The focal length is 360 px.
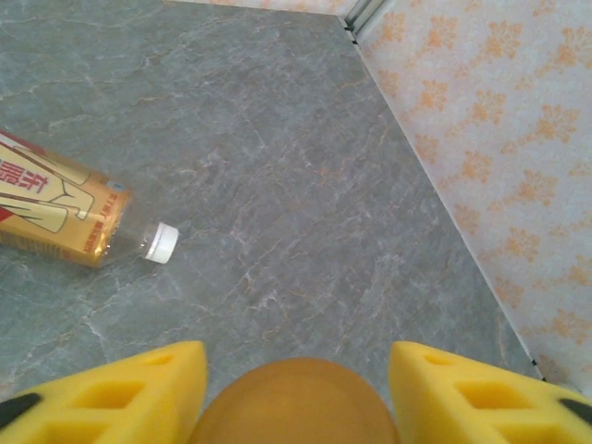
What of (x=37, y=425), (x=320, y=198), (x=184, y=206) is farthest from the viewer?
(x=320, y=198)

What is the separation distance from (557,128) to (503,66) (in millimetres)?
116

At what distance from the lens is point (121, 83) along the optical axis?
1.178 ft

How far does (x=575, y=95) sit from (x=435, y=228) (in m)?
0.244

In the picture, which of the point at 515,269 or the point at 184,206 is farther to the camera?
the point at 515,269

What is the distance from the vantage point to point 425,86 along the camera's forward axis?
61.8cm

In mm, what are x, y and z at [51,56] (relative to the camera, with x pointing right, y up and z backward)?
(-222, 153, -332)

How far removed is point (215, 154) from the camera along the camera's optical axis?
0.385 meters

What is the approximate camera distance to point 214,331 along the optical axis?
31.6 cm

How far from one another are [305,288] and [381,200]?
18.5cm

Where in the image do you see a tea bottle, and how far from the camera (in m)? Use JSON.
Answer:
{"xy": [60, 218], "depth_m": 0.233}

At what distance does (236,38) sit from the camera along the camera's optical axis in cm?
46.7

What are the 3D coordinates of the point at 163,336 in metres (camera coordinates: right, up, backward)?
(-0.104, -0.092, -0.294)

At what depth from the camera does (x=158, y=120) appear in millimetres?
365

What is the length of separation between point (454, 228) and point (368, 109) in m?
0.226

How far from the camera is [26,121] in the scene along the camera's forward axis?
0.301 m

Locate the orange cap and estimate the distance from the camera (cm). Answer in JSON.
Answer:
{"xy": [291, 407], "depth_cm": 7.6}

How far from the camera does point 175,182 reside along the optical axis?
1.147 feet

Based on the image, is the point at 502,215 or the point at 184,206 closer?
the point at 184,206
